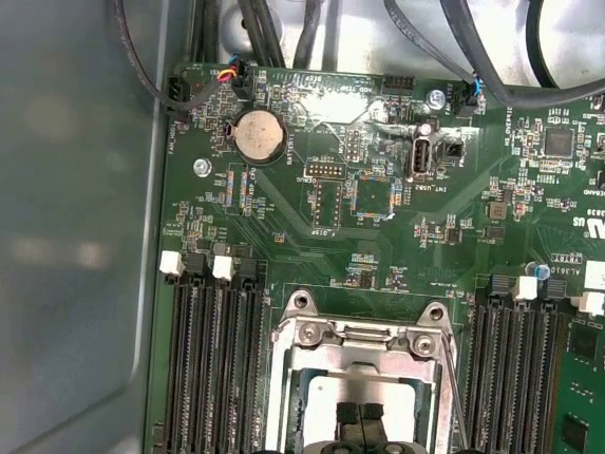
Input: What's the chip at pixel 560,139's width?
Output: 1.1 centimetres
